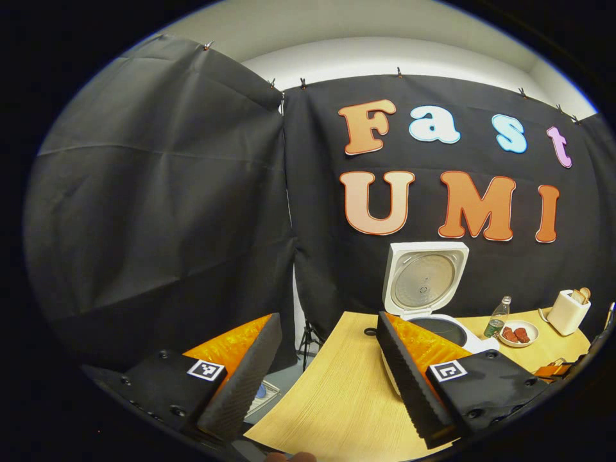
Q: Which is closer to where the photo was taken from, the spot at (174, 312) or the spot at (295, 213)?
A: the spot at (174, 312)
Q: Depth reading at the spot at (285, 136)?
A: 39.8 in
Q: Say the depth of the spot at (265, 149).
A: 34.9 in
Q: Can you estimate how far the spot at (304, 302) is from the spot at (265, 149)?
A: 36.8 in
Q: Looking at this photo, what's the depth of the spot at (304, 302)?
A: 43.1 in
